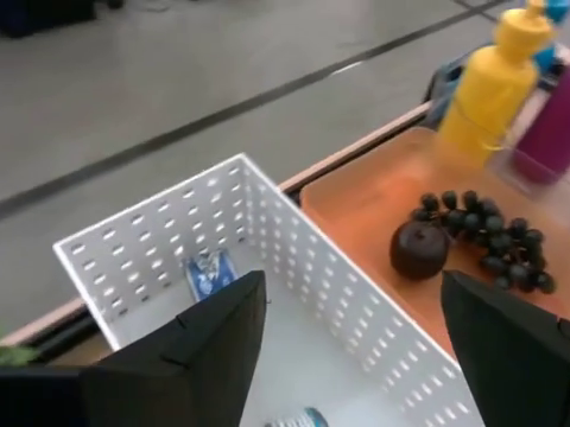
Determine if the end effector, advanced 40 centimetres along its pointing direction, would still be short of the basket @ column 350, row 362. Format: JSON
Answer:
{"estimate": false}
